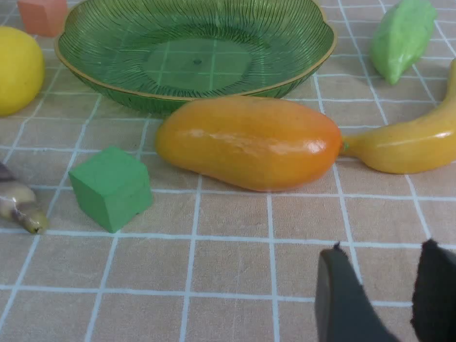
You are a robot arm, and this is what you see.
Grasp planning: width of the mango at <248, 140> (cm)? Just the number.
6.0
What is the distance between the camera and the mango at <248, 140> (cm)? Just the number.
26.9
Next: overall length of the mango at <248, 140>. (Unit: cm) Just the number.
11.8
